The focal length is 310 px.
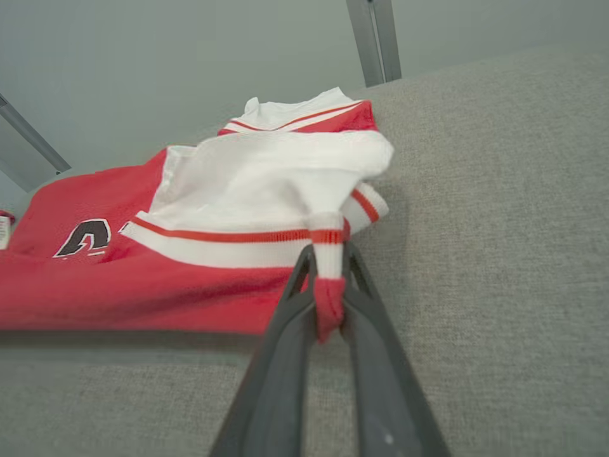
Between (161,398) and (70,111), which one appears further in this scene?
(70,111)

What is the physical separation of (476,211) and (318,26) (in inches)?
21.84

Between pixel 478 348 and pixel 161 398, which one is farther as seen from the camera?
pixel 161 398

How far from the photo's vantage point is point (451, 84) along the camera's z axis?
0.936 ft

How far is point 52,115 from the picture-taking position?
86.9 centimetres

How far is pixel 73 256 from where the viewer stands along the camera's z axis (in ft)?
0.873

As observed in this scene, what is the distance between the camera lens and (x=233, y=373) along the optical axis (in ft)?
0.509

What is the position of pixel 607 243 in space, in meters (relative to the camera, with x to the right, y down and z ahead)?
(0.137, 0.007, 0.132)

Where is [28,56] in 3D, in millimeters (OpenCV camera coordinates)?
(-670, -417, 749)

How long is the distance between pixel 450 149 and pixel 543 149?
0.054m

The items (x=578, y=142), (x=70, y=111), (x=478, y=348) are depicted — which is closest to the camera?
(x=478, y=348)

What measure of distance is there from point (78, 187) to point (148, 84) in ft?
1.566

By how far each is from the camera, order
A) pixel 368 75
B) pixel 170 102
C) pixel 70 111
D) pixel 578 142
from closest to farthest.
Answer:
pixel 578 142 → pixel 368 75 → pixel 170 102 → pixel 70 111

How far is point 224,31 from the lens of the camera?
61.5 centimetres

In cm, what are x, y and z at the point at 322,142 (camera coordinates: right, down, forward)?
(1.1, -5.1, 18.3)

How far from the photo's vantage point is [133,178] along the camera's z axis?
0.330 meters

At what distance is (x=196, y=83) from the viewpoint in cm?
70.8

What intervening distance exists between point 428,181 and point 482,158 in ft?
0.125

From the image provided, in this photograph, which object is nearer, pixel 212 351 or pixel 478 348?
pixel 478 348

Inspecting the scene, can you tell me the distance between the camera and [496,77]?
266 mm

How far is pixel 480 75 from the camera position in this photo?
280 millimetres

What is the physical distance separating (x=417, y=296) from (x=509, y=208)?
0.236 feet

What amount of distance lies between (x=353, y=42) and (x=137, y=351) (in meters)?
0.615
